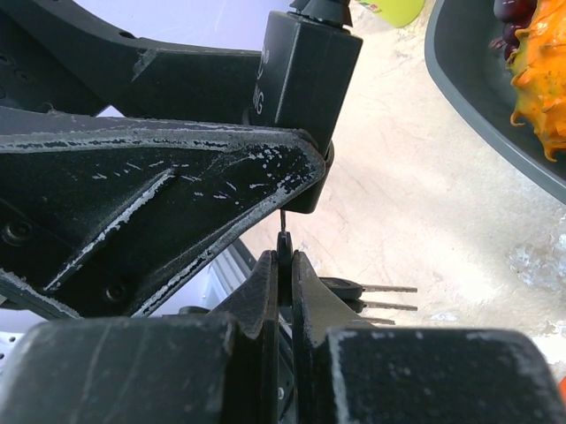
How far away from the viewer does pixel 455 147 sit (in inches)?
11.30

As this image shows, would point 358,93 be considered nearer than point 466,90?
No

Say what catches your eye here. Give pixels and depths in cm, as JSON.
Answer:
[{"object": "thin key", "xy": [284, 246], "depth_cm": 13.4}, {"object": "padlock", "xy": [305, 71], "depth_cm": 8.0}]

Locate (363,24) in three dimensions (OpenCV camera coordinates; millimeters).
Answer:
(91, -238, 424)

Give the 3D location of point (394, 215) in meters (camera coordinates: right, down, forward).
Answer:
(0.100, -0.002, 0.333)

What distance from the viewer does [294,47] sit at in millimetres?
77

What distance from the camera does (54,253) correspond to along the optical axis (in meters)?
0.095

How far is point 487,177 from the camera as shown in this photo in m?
0.259

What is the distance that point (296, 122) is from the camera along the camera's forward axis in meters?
0.086

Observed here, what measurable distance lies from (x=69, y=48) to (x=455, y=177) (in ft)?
0.882

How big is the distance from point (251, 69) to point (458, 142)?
0.218 meters

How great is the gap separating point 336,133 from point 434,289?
0.234 meters

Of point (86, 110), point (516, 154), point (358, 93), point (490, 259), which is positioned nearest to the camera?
point (86, 110)

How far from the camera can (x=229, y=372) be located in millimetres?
37

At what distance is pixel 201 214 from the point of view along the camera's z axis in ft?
0.297

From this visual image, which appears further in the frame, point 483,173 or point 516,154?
point 483,173

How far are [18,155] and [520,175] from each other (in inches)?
10.82

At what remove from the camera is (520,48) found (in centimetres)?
16.4
